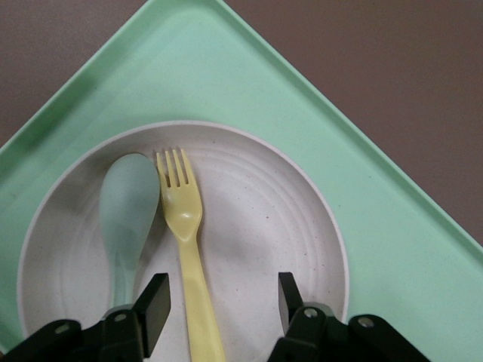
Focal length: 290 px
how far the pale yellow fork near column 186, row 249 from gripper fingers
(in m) 0.040m
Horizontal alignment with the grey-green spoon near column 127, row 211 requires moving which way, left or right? left
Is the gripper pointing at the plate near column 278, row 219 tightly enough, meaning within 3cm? no
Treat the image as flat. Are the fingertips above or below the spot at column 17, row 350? above
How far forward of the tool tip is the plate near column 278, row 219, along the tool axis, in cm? 4.0cm
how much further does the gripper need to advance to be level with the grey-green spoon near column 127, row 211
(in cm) 1.5cm
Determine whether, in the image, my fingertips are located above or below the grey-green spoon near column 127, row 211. below
